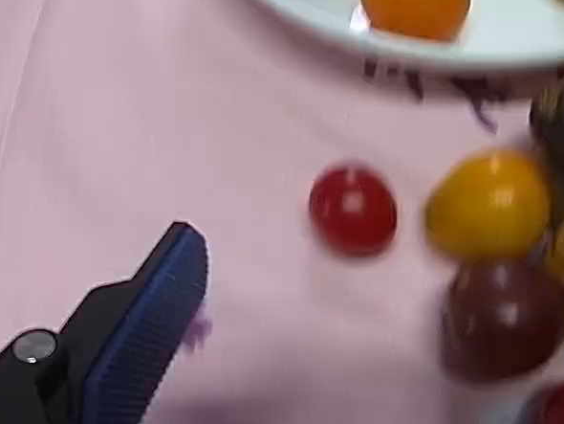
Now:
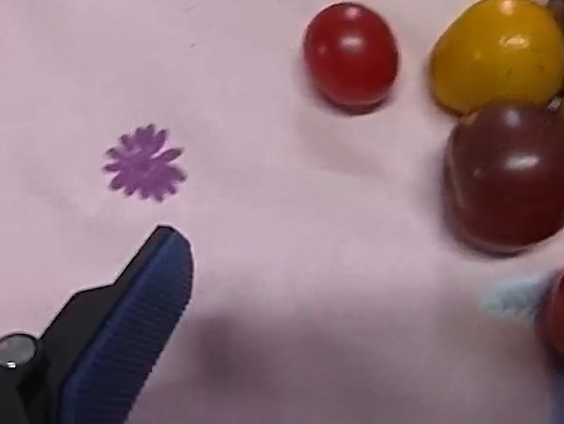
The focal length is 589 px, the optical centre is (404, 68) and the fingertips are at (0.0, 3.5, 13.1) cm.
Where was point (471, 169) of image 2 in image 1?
[466, 317]
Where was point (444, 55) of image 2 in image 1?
[439, 208]
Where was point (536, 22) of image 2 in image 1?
[521, 177]
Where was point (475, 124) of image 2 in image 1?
[468, 284]
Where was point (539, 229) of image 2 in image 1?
[528, 361]
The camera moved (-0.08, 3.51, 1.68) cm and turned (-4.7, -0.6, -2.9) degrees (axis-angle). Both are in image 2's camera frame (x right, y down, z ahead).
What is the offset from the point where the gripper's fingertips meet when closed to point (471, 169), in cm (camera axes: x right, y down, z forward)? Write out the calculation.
In image 1: (466, 317)
Lens distortion: too large to triangulate
Depth by eye: about 14.0 cm
Right of the camera = (x - centre x) * depth / focal length = (471 - 404) * 14.0 / 589 = 1.6 cm
Down from the camera = (y - centre y) * depth / focal length = (169 - 68) * 14.0 / 589 = 2.4 cm
Offset = (right, down, depth) - fingertips = (1.6, 2.4, 14.0) - (0.0, 3.5, 13.1) = (1.6, -1.1, 0.9) cm
Between the fingers? maybe
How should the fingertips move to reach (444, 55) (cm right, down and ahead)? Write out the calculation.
In image 1: (439, 208)
Lens distortion: small
Corrected for the turn = (439, 208) rotated by (4.7, 0.6, 2.9) degrees = (439, 160)
Parallax in y = 160 - 55 = 105 px
Pixels from centre = 160 - 68 = 92 px
Depth = (focal length * move down - pixels from centre * move ahead) / parallax = (589 * 3.51 - 92 * 1.68) / 105 = (2067.39 - 154.56) / 105 = 1912.83 / 105 = 18.2 cm
Right of the camera = (x - centre x) * depth / focal length = (444 - 404) * 18.2 / 589 = 1.2 cm
Down from the camera = (y - centre y) * depth / focal length = (55 - 68) * 18.2 / 589 = -0.4 cm
Offset = (right, down, depth) - fingertips = (1.2, -0.4, 18.2) - (0.0, 3.5, 13.1) = (1.2, -3.9, 5.1) cm
Between the fingers? no
